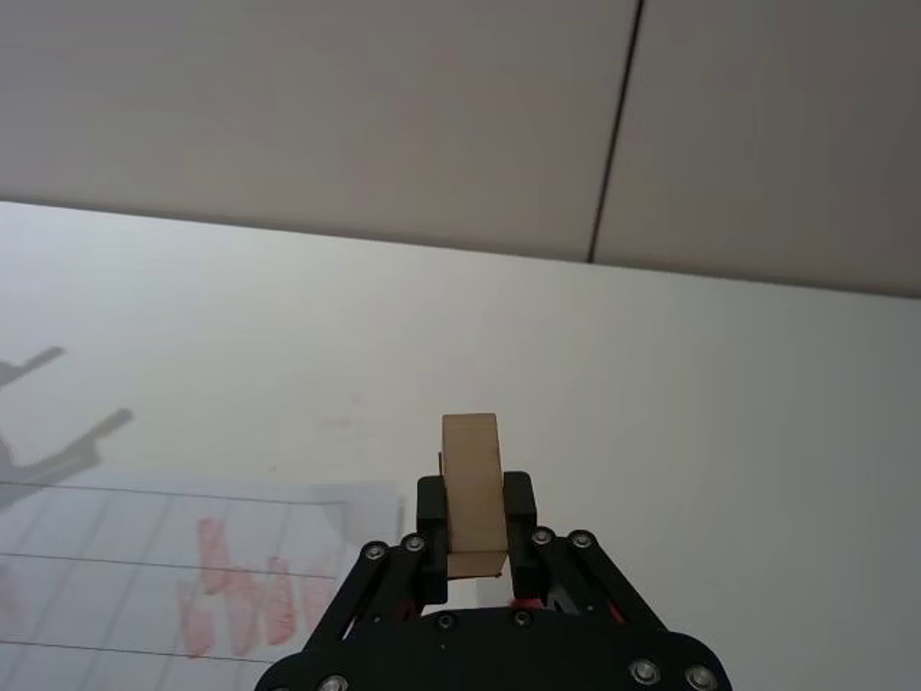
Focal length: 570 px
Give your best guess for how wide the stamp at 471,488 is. Approximately 16 millimetres.
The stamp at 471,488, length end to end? Approximately 47 millimetres.
